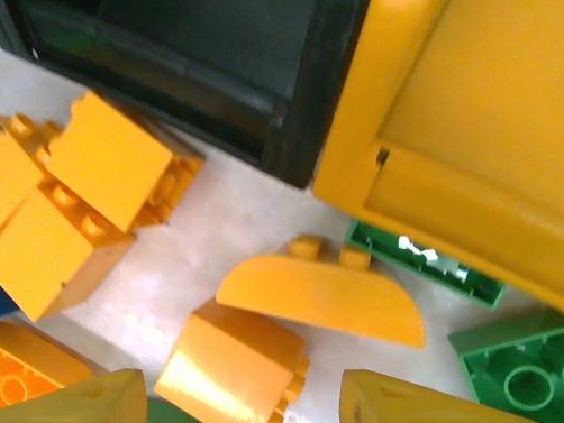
Operator: distance from fingertips to the orange-yellow bin at pixel [466, 118]? I need it in inches. Leave out the unit.
Robot: 4.5
Operator: How far does the hand need to go straight ahead to be even with the orange-yellow block at pixel [230, 374]? I need it in inches. Leave out the unit.
Robot: 1.5
